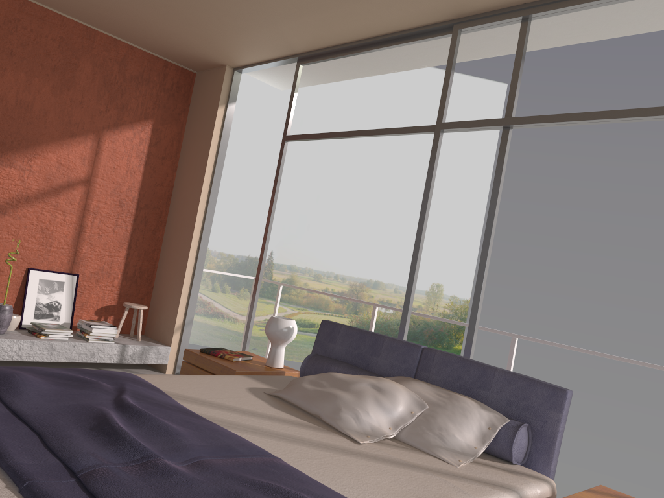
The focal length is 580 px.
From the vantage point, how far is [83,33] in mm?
5387

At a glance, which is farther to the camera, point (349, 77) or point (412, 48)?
point (349, 77)

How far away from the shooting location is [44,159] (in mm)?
5257

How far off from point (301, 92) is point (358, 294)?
8.37m

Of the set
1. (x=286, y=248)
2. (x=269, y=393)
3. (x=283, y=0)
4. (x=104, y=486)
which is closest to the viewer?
(x=104, y=486)

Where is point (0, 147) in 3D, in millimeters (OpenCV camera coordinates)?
(-2884, -883, 5001)

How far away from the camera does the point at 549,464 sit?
2610mm

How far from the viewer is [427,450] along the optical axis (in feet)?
8.22

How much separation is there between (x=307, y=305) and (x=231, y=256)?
355 centimetres

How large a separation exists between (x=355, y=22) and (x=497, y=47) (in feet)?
3.55

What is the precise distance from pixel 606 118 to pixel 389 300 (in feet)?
66.0

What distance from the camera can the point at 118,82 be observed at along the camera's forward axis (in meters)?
5.66

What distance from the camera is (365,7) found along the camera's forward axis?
4.06m

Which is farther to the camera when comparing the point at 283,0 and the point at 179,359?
the point at 179,359

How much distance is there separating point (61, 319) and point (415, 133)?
12.2ft

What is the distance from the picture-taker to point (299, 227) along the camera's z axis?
2279cm

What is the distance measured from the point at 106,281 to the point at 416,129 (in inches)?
138

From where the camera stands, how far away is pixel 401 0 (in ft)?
12.7

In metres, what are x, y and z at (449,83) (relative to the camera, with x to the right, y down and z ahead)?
(0.81, -1.14, 3.95)

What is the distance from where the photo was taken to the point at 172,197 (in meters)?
6.17

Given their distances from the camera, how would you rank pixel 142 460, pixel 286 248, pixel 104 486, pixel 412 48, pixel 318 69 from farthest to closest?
1. pixel 286 248
2. pixel 318 69
3. pixel 412 48
4. pixel 142 460
5. pixel 104 486

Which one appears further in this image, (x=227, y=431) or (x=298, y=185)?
(x=298, y=185)

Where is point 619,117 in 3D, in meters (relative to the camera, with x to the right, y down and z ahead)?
(1.55, -0.71, 3.10)
